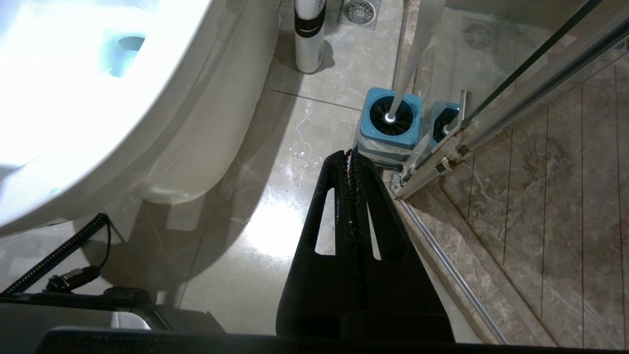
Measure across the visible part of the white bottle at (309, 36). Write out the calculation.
True size ~ 6.1 cm
Edges: (295, 36), (324, 36)
Size in pixels = 324 - 295 = 29 px
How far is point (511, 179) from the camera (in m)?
0.70
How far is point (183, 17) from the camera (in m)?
0.32
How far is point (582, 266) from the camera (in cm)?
65.1
